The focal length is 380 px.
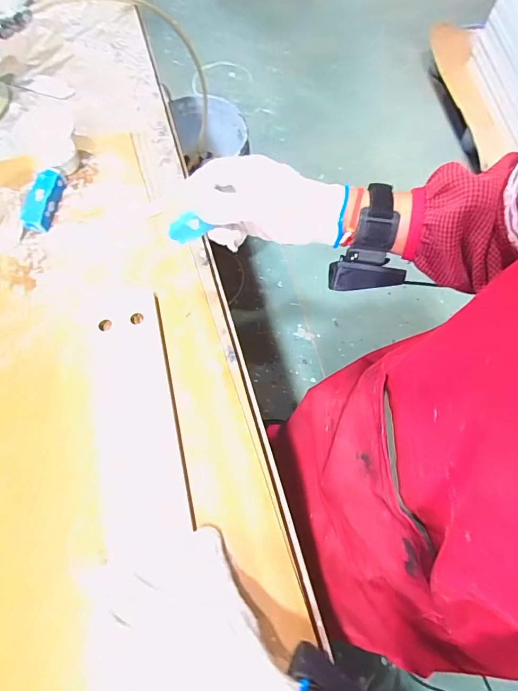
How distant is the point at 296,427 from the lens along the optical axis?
57.8cm

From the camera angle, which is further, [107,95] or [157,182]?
[107,95]

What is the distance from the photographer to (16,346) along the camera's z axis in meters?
0.39

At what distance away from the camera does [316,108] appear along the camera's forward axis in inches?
64.52

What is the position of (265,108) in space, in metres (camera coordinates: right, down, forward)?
(0.025, -0.969, 1.563)

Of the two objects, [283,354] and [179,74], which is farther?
[179,74]

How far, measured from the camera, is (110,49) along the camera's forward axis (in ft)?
1.83

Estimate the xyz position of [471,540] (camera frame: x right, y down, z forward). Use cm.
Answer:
(10.8, 9.9, 19.5)

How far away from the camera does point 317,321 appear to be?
1245 millimetres

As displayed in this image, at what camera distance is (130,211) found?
454 mm

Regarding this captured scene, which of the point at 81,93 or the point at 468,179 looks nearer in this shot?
the point at 468,179

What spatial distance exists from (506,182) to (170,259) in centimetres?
32.0

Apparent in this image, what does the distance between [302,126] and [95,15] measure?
1.20 m

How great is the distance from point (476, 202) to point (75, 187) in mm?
435

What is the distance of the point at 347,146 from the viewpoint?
1621mm

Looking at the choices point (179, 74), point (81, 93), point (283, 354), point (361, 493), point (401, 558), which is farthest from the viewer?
point (179, 74)

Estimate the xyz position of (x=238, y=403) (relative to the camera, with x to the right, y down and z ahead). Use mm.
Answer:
(-20, 58, 380)

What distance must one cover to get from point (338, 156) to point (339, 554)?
1568 millimetres

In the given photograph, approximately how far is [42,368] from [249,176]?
27.3 centimetres

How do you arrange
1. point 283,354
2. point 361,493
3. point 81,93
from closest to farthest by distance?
point 361,493 < point 81,93 < point 283,354

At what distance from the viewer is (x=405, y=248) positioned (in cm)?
35.1

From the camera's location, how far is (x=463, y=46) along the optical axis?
150.4 cm

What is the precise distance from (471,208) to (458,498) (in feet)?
0.70
